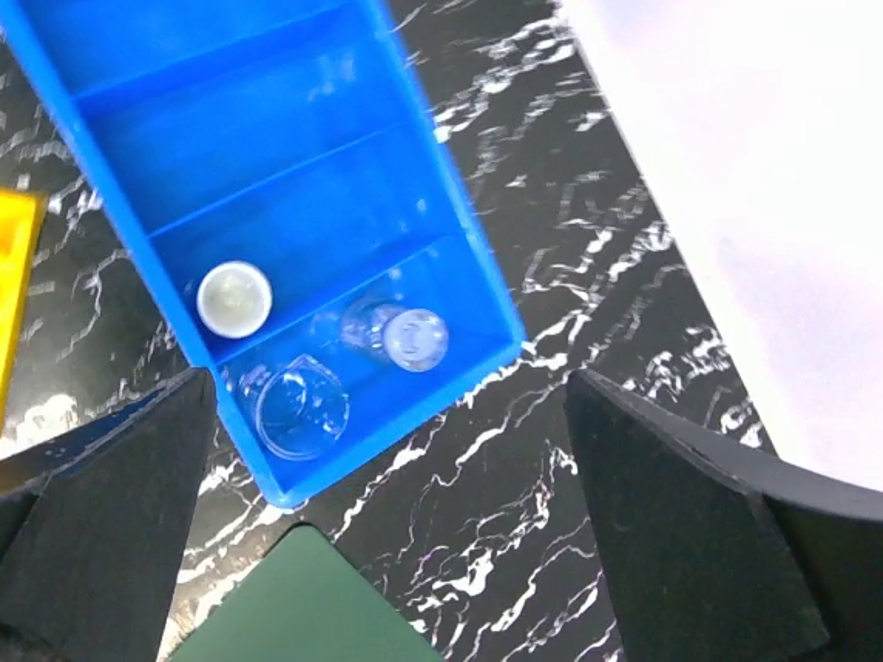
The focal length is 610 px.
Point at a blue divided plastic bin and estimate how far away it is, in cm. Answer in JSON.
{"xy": [223, 79], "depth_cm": 40.5}
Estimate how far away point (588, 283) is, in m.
0.549
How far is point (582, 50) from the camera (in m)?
0.543
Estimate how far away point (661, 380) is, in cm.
59.0
